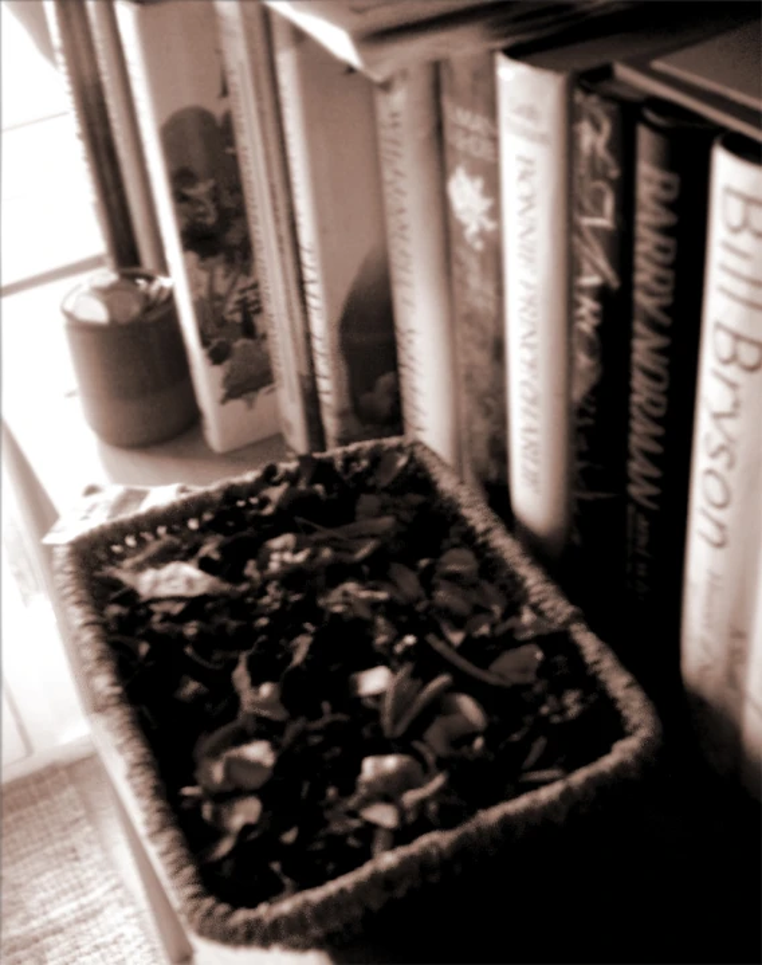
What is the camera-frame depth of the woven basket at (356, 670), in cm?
38.2
